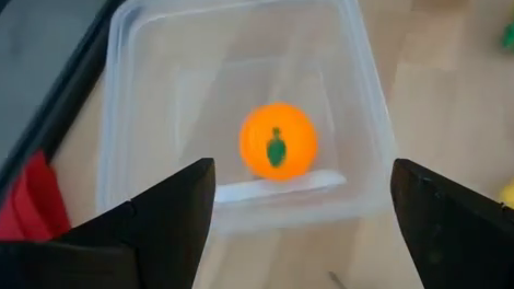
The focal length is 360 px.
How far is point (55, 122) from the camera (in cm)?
27.7
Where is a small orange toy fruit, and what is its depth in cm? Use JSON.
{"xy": [278, 141], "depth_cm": 21.9}
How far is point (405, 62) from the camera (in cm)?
29.3
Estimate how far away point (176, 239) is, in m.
0.07
